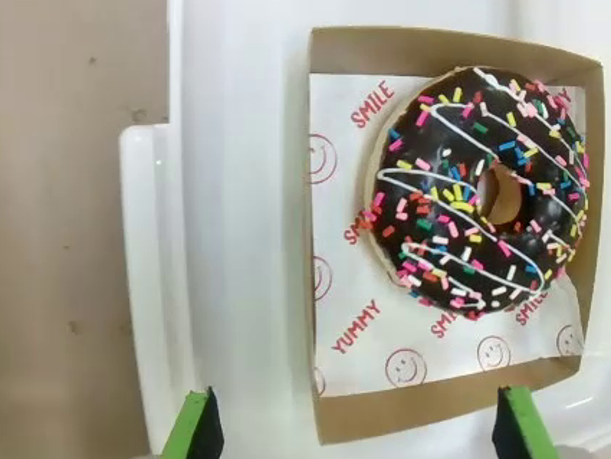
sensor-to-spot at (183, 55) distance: 17 cm.
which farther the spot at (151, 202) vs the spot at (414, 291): The spot at (414, 291).
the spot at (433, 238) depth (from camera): 17 cm.
